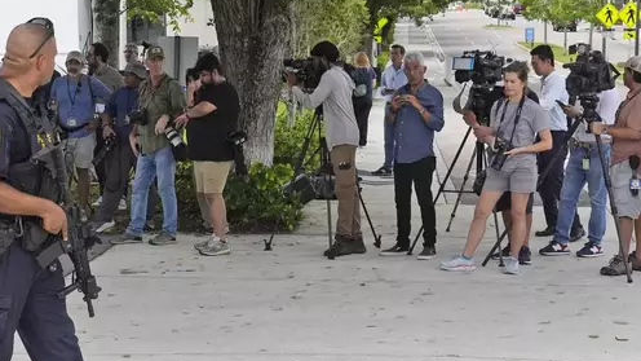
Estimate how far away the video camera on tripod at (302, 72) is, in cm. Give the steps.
Edges: (283, 69), (327, 69)
Real span ~ 37.1 cm
Apparent span = 327 - 283 = 44 px
Focal length ~ 1120 px
Distance from the camera = focal length * real span / apparent span = 1120 * 37.1 / 44 = 944.4 cm
